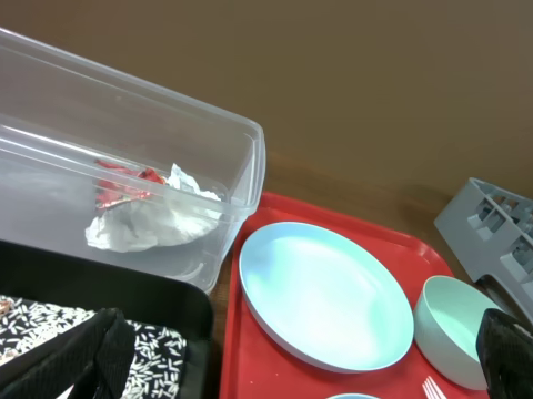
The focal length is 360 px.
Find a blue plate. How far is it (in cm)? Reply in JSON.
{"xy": [325, 299], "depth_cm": 36.1}
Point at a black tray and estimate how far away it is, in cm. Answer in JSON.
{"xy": [2, 267], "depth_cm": 23.4}
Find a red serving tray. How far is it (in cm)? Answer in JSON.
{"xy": [264, 375], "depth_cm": 26.8}
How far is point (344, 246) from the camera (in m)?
0.433
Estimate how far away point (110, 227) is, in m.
0.294
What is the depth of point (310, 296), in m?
0.356
